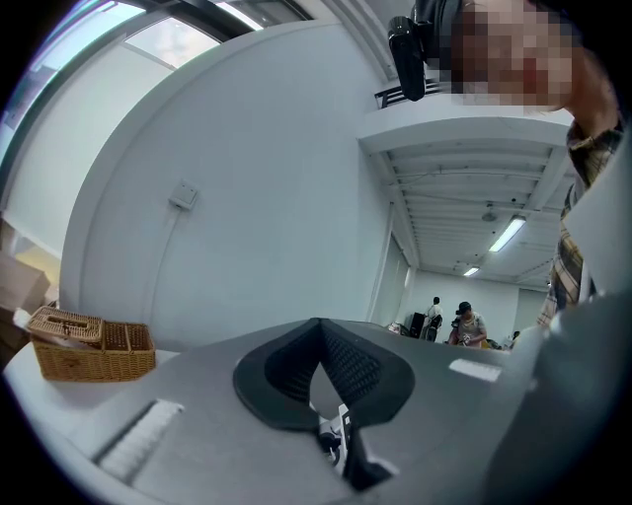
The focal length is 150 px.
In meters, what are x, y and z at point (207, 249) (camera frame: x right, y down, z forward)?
(-0.414, -0.003, 0.492)

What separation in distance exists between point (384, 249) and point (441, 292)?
402.8 cm

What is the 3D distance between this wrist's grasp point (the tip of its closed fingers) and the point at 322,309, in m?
1.013

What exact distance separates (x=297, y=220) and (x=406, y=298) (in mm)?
4954

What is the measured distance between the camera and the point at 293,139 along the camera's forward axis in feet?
2.310

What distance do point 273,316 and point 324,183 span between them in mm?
852

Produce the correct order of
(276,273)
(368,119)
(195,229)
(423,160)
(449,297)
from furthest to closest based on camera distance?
(449,297) > (423,160) > (368,119) > (276,273) > (195,229)

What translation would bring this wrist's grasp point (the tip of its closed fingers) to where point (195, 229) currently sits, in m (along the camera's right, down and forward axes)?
(-0.451, -0.129, 0.340)

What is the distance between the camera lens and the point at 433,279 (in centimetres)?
419.6

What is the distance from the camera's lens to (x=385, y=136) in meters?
1.016

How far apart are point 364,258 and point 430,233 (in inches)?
86.69

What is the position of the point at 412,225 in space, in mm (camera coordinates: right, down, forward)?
(1860, -484, 2618)

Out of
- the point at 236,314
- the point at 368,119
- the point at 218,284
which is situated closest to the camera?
the point at 218,284

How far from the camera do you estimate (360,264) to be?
142.8cm

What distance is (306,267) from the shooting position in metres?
0.888

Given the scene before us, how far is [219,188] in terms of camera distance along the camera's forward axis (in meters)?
0.496

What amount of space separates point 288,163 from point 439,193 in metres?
2.027

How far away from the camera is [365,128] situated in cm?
111.5

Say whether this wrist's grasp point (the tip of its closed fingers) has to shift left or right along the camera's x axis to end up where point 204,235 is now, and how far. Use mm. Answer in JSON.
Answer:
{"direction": "left", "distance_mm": 428}

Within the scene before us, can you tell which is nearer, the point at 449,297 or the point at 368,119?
the point at 368,119

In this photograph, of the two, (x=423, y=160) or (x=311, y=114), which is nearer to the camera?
(x=311, y=114)

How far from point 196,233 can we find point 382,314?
3.351 meters

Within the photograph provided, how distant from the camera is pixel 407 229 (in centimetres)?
247.8

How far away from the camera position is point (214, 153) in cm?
45.2

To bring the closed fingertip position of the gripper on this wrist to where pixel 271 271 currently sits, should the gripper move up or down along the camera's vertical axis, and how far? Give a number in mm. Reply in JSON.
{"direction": "down", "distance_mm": 54}

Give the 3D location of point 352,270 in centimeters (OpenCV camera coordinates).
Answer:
(31.0, 18.6, 130.2)

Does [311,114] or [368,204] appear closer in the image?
[311,114]
